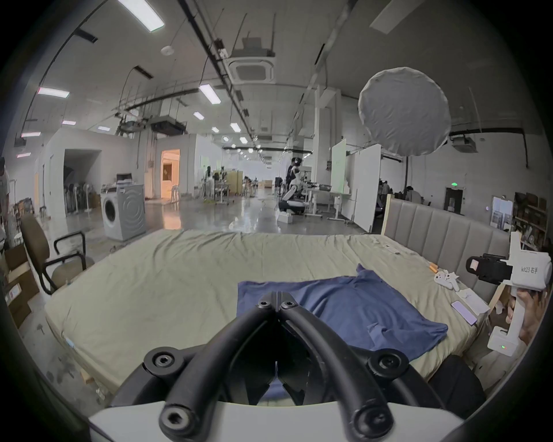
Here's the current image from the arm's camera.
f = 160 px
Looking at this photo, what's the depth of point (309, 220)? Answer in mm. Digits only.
3868
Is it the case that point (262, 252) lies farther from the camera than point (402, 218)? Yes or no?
no
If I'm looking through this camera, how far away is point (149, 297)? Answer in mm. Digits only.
421
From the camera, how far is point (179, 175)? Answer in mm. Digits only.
6257
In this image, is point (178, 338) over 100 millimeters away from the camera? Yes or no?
yes
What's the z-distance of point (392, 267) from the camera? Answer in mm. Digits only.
744
